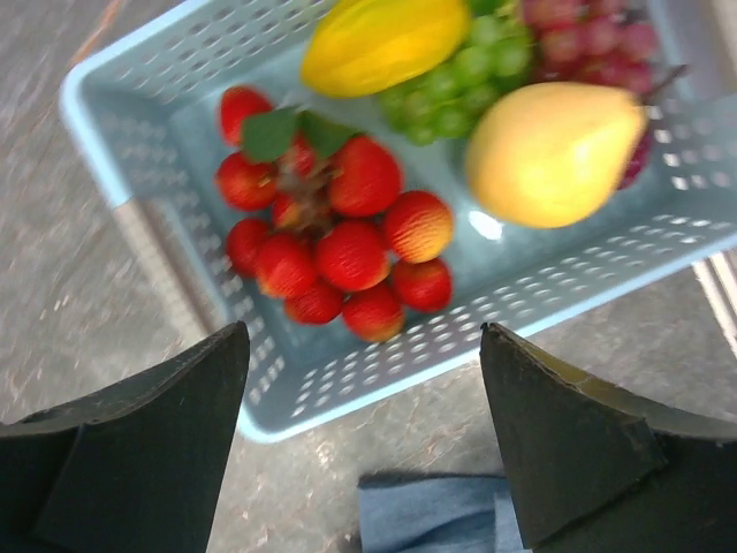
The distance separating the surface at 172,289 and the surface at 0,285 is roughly 188mm.
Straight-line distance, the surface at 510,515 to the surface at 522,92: 241mm.
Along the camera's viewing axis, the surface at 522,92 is 220mm out.
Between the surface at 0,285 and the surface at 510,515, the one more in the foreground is the surface at 510,515.
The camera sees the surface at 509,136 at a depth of 215mm.
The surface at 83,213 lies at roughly 306mm from the camera.
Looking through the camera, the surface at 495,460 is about 323mm away.
